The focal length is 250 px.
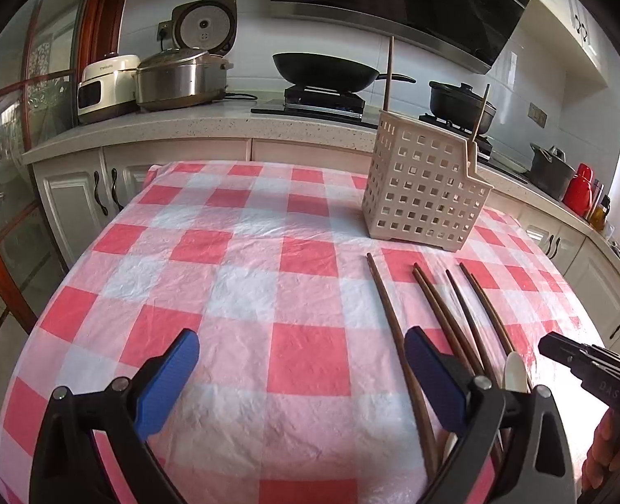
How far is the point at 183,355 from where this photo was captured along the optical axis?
0.094 metres

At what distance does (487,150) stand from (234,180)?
0.770m

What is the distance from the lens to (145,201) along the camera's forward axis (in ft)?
1.008

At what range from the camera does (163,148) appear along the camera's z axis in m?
0.431

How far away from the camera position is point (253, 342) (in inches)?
6.70

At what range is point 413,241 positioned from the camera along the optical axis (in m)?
0.310

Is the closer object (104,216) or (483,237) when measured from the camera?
(483,237)

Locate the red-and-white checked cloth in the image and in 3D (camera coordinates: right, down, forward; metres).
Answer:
(262, 245), at (-0.049, -0.007, 0.261)

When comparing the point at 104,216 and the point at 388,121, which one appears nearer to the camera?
the point at 388,121

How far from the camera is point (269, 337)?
176 millimetres

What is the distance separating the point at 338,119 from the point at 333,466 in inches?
21.67

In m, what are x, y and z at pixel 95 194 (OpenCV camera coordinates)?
(-0.547, -0.154, 0.462)

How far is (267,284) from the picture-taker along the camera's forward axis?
0.714ft

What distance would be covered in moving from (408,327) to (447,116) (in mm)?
724

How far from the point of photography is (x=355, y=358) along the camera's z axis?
170mm

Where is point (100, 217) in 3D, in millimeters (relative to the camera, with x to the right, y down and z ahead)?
(-577, -103, 515)

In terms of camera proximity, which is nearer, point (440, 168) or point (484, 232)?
point (440, 168)

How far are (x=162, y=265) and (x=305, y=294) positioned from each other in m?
0.141

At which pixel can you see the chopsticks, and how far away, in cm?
(389, 319), 20.2 cm

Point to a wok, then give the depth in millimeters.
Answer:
[324, 73], 523 millimeters

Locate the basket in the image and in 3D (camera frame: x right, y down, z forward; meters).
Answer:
(422, 188), at (0.126, -0.072, 0.258)
